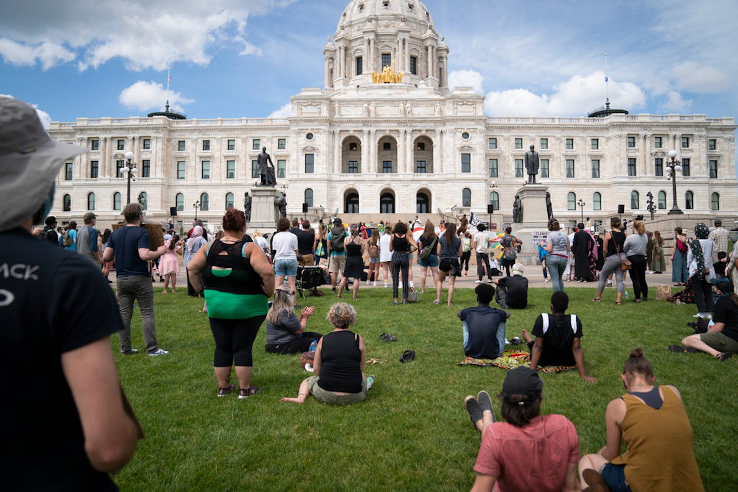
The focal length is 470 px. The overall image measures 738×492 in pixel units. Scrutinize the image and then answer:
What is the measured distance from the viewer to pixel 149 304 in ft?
24.0

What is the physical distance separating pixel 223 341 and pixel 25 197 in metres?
4.12

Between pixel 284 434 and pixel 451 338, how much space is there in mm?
4279

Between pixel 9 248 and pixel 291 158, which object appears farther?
pixel 291 158

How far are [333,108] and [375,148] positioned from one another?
738 centimetres

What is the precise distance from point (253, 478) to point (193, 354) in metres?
4.19

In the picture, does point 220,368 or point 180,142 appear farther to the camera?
point 180,142

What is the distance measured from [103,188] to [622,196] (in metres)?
66.3

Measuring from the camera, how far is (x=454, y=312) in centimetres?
1063

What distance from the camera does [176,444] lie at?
430 cm

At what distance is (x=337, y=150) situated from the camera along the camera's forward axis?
5747 cm

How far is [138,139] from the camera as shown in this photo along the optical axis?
6066 cm

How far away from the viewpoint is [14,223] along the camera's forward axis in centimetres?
149

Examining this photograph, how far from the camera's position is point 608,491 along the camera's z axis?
3.36 m

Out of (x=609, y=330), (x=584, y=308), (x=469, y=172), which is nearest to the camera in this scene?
(x=609, y=330)

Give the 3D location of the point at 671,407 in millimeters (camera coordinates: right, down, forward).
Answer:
(2143, 1142, 3311)

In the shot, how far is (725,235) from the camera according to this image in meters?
12.0

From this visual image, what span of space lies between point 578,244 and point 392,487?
44.7 ft

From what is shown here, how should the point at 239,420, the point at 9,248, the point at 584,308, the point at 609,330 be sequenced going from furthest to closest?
the point at 584,308 → the point at 609,330 → the point at 239,420 → the point at 9,248

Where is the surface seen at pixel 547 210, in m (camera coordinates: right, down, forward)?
(9.89, -2.00, 25.94)

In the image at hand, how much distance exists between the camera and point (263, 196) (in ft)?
86.4

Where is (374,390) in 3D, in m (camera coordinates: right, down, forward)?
(0.07, 1.75, 5.64)

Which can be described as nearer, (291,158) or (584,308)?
(584,308)
